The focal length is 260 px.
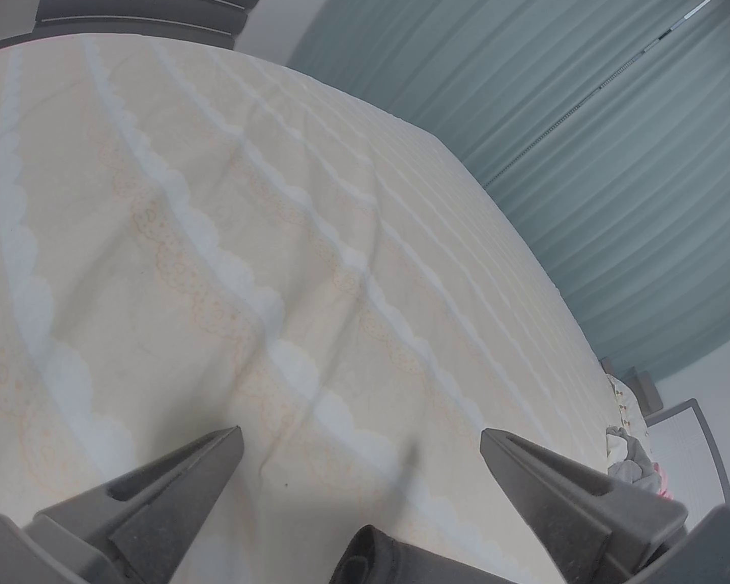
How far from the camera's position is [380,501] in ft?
0.308

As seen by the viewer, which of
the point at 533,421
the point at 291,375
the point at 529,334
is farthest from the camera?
the point at 529,334

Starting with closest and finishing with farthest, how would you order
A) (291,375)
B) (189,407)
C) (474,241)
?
1. (189,407)
2. (291,375)
3. (474,241)

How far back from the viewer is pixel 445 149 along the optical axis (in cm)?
103.4

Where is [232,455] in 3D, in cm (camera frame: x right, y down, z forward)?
(-4.3, 5.3, 7.1)

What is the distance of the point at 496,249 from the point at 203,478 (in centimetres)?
54.7

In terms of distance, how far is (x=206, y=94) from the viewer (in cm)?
17.1

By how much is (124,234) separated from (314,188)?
132 mm

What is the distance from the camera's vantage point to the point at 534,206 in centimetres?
122.8

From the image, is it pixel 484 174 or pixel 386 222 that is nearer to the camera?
pixel 386 222

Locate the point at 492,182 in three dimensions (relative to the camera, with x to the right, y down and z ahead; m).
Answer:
(0.692, -0.603, 1.296)

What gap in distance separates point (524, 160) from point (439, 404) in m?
1.492

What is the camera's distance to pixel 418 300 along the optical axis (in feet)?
0.641

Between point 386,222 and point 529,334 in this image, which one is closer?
point 386,222

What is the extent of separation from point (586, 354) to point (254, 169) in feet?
3.636

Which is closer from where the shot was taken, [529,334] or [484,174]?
[529,334]

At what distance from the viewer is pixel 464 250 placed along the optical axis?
34.0 cm

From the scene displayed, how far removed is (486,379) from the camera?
200 mm

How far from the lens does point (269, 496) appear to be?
2.81 inches

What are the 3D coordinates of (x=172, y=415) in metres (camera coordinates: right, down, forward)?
(-0.061, 0.038, 0.066)

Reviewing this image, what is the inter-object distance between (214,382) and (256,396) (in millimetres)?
17

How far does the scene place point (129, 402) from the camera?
59 mm

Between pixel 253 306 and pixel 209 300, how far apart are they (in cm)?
1.9
